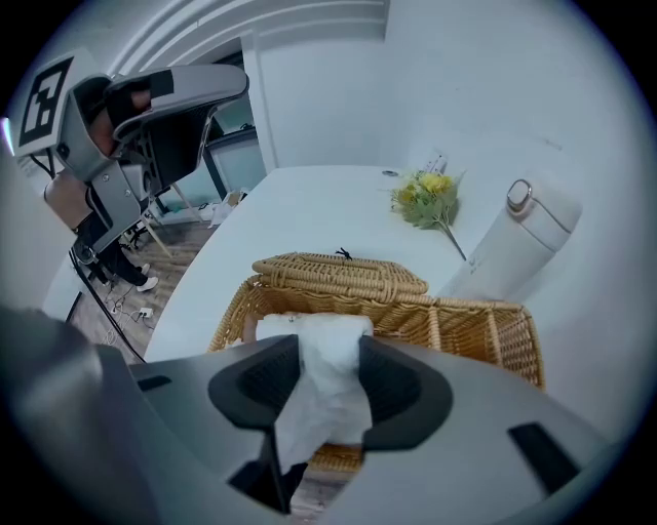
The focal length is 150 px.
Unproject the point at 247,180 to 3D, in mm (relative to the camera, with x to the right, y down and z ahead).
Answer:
(-926, -886, 1549)

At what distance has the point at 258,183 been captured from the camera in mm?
1561

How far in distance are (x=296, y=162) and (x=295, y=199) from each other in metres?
1.003

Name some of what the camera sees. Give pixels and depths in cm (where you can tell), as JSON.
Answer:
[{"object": "white bottle", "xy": [517, 241]}, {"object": "wicker tissue box", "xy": [452, 322], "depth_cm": 13.2}]

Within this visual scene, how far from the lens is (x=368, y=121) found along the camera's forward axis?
2.934 feet

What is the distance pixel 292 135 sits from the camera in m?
1.002

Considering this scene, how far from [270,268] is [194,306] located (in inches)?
8.22

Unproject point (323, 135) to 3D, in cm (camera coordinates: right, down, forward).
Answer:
(-3.6, -92.8, 99.3)

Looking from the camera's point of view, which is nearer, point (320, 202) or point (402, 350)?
point (402, 350)

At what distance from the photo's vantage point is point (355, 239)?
29.4cm

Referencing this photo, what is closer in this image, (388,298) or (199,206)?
(388,298)

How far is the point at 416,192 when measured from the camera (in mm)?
297

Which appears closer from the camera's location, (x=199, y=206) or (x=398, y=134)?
(x=398, y=134)

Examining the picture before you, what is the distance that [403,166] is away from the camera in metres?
0.594

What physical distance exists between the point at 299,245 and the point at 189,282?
23.9cm

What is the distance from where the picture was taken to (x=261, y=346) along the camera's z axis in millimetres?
85

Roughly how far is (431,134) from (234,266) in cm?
63.2

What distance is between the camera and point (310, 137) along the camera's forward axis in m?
1.009
